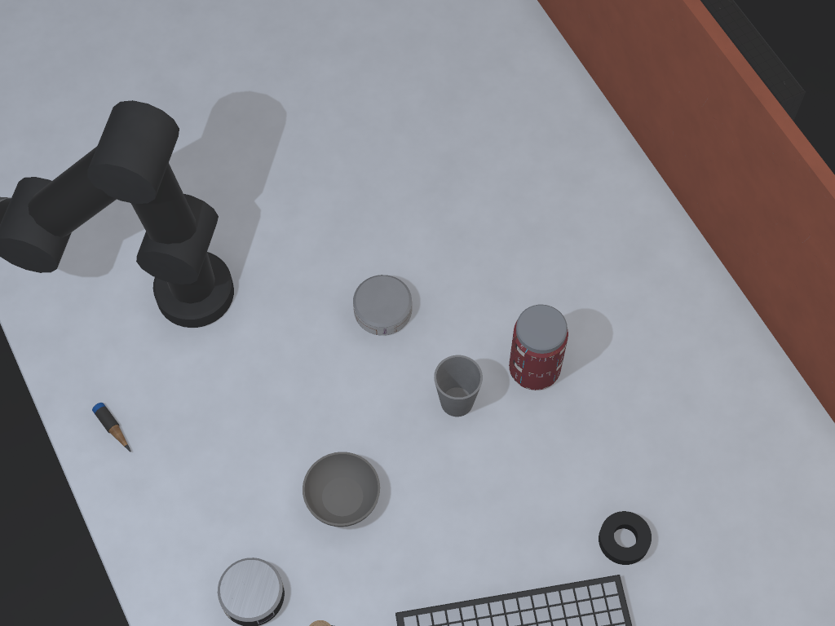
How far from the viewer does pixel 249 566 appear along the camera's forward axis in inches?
71.26

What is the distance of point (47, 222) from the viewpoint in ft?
5.76

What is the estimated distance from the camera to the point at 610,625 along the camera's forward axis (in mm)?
1795

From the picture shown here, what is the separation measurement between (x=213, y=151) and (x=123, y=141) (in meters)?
0.49

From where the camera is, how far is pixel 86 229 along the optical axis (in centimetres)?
207.9

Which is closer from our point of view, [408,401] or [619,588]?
[619,588]

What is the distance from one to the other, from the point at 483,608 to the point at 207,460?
43.3 cm

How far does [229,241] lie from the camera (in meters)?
2.07

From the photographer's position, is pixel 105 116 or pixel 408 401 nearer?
pixel 408 401

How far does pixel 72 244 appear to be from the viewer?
6.784ft

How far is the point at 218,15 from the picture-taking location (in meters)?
2.26

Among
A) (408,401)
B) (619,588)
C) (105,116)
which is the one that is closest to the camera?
(619,588)

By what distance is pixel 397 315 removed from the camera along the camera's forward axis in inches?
77.71

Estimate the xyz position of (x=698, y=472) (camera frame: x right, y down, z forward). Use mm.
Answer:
(387, 220, 1903)

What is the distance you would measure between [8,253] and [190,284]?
0.26 metres

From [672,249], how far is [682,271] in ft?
0.13

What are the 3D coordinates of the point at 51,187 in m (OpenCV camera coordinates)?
(-0.462, -0.159, 1.744)
